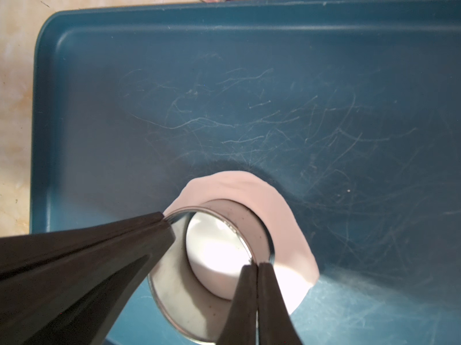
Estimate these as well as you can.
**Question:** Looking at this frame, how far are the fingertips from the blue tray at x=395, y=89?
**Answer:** 11.3 cm.

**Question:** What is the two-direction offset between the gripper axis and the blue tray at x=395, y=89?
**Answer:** Right: 7.0 cm; up: 7.8 cm.

